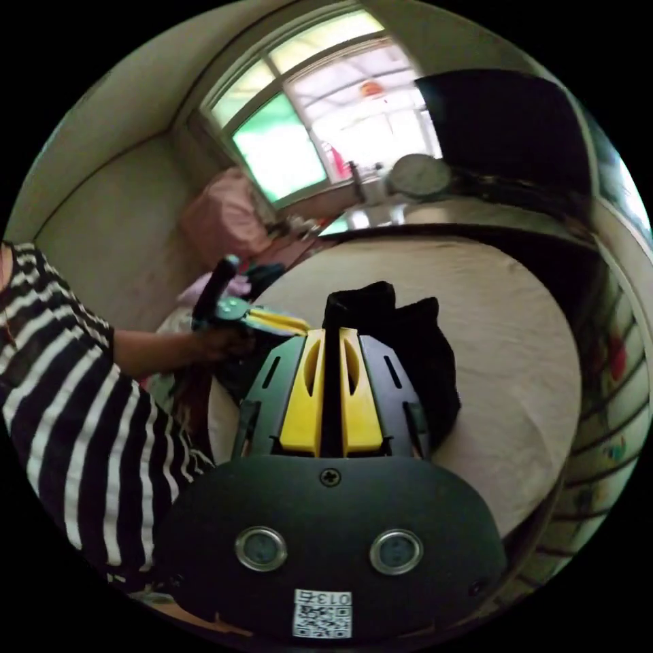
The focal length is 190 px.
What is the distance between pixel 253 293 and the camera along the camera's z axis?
0.898 metres

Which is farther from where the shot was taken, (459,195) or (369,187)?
(369,187)

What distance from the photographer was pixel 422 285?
1.624 feet

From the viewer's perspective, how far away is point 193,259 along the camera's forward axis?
1985mm

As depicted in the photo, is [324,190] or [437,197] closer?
[437,197]

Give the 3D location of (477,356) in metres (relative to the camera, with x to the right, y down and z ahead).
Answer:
(0.303, 0.050, 0.315)

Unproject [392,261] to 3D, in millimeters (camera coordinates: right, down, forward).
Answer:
(227, -246, 618)

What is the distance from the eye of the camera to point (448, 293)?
17.33 inches

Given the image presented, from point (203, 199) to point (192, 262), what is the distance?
89.0 centimetres

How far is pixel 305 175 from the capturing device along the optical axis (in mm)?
1402

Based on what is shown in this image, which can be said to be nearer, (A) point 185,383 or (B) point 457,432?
(B) point 457,432

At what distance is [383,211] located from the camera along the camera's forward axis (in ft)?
2.850

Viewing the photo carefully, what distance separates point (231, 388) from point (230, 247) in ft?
5.458

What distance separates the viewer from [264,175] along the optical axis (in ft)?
5.102

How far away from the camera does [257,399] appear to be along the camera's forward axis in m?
0.074

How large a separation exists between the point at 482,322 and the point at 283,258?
1182mm

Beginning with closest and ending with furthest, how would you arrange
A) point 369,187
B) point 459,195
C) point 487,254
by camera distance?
point 487,254 < point 459,195 < point 369,187

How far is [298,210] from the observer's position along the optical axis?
156.0cm

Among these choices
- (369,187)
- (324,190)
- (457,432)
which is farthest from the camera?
(324,190)

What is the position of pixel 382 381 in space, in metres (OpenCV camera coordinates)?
(0.025, 0.022, 0.082)

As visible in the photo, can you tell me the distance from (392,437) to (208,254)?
8.141ft

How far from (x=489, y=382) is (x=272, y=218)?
2088 millimetres

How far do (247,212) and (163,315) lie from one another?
155.8 cm
